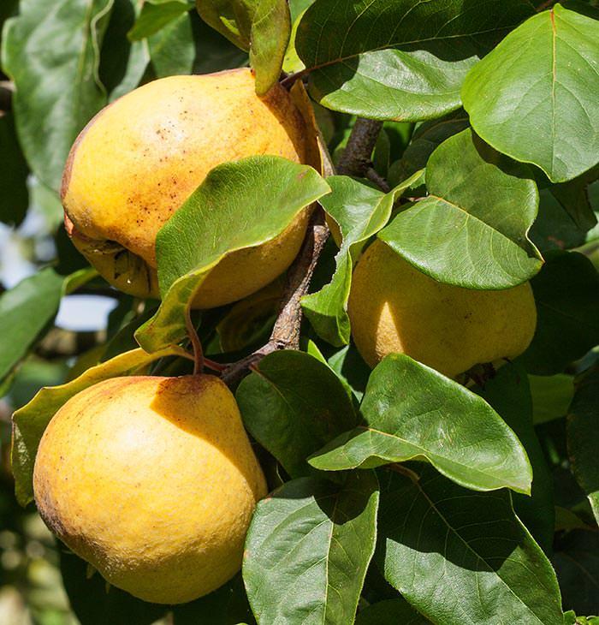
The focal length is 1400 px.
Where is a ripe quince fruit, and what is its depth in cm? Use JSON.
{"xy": [170, 169], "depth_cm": 49.1}
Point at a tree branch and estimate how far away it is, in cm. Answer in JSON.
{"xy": [309, 256], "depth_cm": 52.3}
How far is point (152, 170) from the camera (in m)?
0.490
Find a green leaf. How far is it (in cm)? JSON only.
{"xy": [429, 431], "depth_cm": 46.0}
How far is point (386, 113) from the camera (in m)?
0.500
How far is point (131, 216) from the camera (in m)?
0.498
